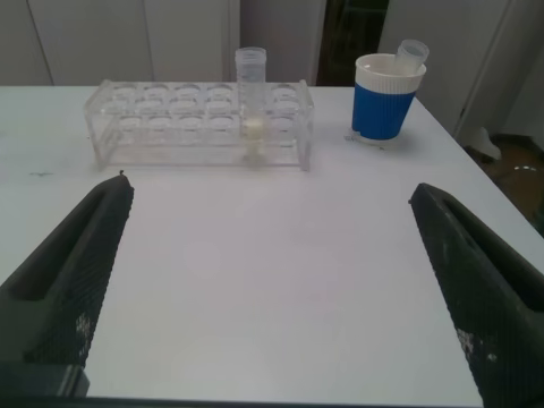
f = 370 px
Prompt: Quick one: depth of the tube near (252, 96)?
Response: 38cm

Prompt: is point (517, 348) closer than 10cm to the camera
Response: Yes

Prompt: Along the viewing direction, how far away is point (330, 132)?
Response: 49cm

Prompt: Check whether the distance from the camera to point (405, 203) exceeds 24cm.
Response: Yes

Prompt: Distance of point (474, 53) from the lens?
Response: 146cm

